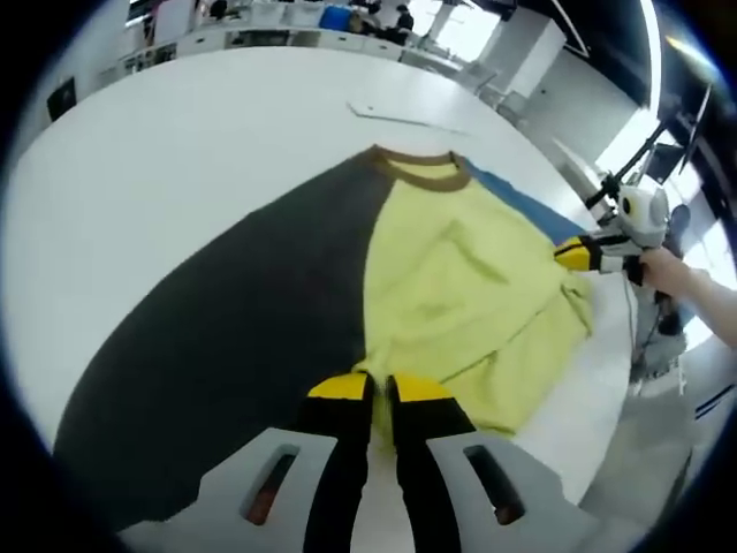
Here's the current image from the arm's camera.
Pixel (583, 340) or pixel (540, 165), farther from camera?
pixel (540, 165)
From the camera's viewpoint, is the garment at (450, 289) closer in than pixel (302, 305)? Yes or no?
No.
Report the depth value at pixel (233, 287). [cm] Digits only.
12.2
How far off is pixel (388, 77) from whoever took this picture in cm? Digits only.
48.5
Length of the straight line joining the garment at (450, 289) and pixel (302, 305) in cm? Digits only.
10.2
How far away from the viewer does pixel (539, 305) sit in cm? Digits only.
19.4
